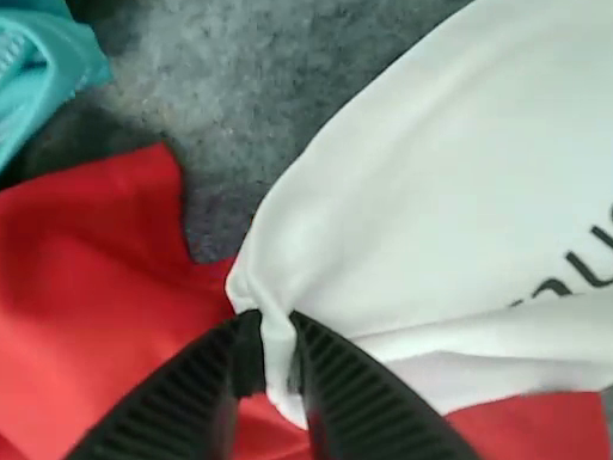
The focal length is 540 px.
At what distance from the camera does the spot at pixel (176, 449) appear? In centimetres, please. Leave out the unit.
8.6

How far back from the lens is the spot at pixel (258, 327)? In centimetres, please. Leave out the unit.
12.5

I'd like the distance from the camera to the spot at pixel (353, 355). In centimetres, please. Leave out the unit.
11.3

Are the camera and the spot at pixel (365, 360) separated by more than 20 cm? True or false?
False.

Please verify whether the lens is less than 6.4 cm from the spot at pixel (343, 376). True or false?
False.

